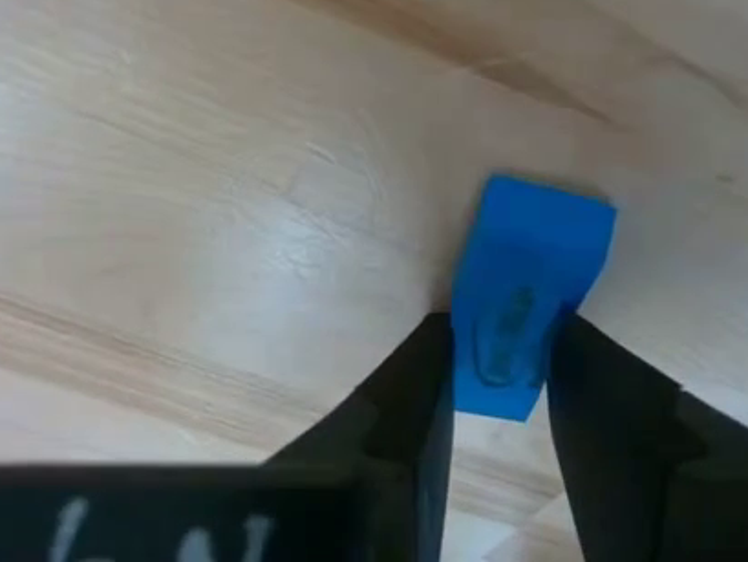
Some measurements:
The width of the small blue eraser is 1.9 cm.
In this image, the depth of the small blue eraser is roughly 9.1 cm.
